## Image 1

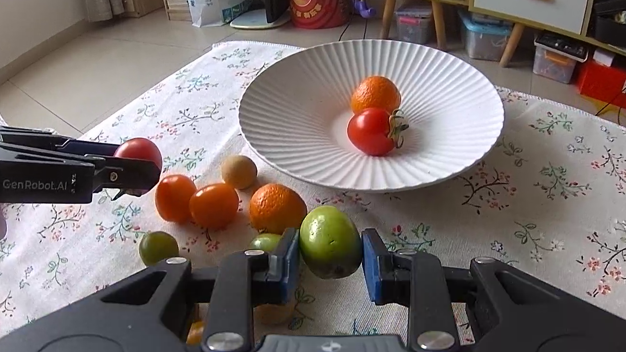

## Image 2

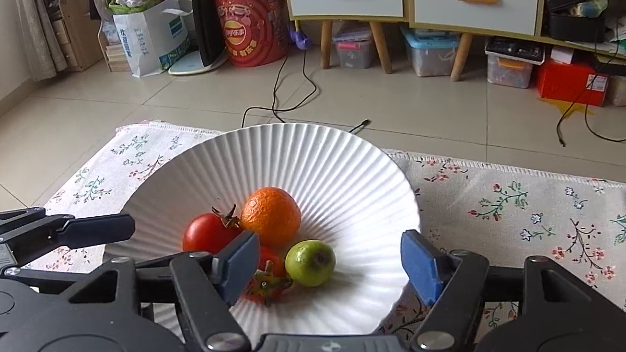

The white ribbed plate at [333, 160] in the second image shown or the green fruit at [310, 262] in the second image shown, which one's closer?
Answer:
The green fruit, I think.
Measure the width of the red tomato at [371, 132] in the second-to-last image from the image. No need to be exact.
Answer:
About 0.04m.
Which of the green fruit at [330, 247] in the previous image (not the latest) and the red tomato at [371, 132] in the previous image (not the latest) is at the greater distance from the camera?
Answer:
The red tomato is further away.
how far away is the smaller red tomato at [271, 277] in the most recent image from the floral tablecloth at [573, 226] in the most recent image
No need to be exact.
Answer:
Somewhere around 0.22m.
